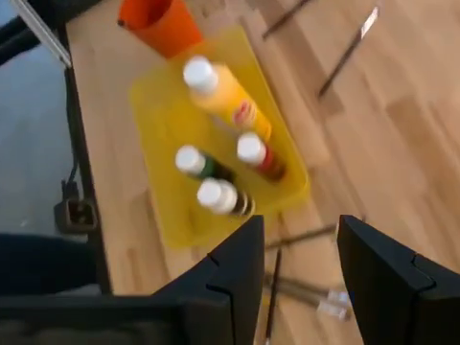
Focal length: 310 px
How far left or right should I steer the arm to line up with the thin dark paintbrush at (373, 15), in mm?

124 mm right.

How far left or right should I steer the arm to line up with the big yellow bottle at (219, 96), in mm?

67 mm left.

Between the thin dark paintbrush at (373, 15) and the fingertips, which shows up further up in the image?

In the image, the thin dark paintbrush at (373, 15) appears further up.

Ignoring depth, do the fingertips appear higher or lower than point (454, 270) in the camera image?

In the camera image, the fingertips appear higher than point (454, 270).

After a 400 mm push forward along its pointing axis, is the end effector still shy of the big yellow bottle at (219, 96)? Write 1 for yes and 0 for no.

0

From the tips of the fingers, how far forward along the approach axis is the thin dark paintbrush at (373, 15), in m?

Close to 0.385 m.

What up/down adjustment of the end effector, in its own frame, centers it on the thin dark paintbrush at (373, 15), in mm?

It's 109 mm up in the gripper's frame.

